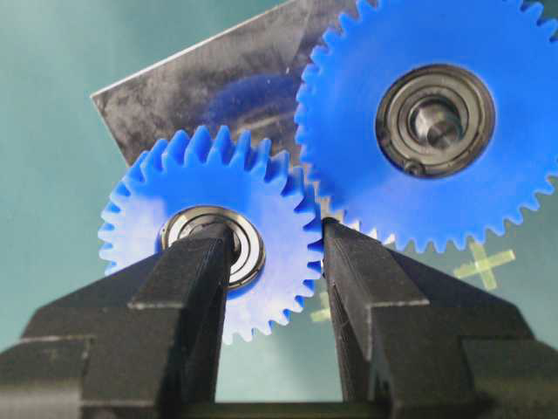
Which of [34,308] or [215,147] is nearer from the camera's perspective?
[215,147]

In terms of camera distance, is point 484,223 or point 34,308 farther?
point 34,308

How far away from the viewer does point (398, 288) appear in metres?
0.101

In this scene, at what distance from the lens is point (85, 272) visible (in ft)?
0.876

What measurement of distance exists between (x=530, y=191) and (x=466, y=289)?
0.087 metres

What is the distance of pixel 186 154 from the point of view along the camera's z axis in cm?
14.3

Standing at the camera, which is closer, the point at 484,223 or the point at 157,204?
the point at 157,204

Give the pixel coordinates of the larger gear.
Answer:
(432,123)

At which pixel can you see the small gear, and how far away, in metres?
(279, 224), 0.150 metres

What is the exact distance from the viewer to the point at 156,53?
224 mm

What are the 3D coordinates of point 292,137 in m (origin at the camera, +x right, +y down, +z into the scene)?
(0.006, -0.030, 0.212)

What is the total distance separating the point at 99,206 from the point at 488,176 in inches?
6.48

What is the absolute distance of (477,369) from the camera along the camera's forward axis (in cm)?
7.7

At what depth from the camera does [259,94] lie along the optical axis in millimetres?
207

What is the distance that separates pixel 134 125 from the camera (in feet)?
0.704

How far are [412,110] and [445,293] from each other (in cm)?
8.4

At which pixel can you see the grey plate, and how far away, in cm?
(219,84), 20.6 cm

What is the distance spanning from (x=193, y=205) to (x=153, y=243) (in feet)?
0.055

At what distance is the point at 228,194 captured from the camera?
146 millimetres

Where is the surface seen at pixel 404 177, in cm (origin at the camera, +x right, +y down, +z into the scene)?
(3.9, -1.2, 17.4)
